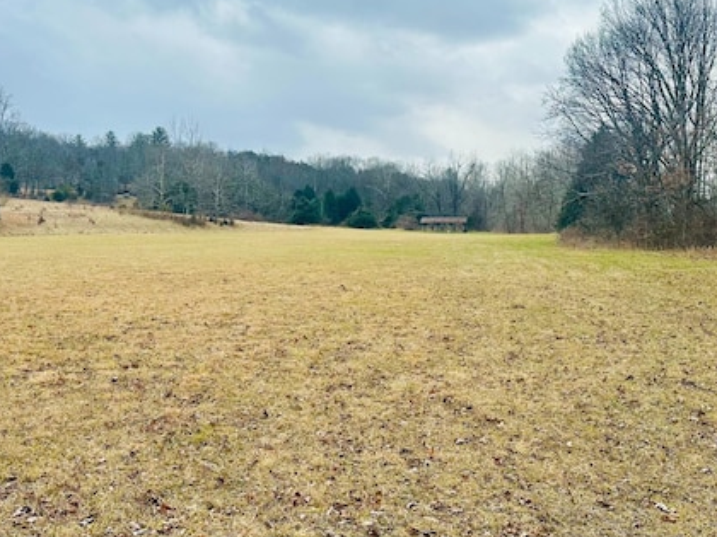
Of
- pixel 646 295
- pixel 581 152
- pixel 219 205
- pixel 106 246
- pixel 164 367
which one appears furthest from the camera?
pixel 219 205

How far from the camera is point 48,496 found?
4058mm

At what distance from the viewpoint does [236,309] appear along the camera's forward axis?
10.8 meters

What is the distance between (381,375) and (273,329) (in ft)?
8.78

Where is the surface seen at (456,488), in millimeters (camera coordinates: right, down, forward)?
(757, 1735, 4588)

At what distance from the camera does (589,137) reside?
1250 inches

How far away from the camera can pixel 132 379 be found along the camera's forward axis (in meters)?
6.61

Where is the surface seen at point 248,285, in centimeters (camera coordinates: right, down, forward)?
(-283, 42, 1380)

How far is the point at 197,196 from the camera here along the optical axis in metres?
55.6

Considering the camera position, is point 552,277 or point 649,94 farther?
point 649,94

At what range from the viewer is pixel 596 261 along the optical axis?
20.7 m

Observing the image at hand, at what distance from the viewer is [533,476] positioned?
4.85 metres

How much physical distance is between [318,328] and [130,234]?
117 ft

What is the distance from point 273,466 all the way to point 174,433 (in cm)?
114

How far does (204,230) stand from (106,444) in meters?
46.7

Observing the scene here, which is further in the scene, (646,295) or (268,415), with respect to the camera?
(646,295)

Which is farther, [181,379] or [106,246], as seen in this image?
[106,246]

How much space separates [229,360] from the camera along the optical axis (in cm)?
750

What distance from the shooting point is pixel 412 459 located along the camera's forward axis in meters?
5.04

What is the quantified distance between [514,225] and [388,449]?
75.4 metres

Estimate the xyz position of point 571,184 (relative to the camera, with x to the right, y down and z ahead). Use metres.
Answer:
(12.92, -5.23, 34.81)

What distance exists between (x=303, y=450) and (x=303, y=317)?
5.14m

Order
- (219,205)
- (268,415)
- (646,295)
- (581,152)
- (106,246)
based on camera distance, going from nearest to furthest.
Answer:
(268,415) < (646,295) < (106,246) < (581,152) < (219,205)
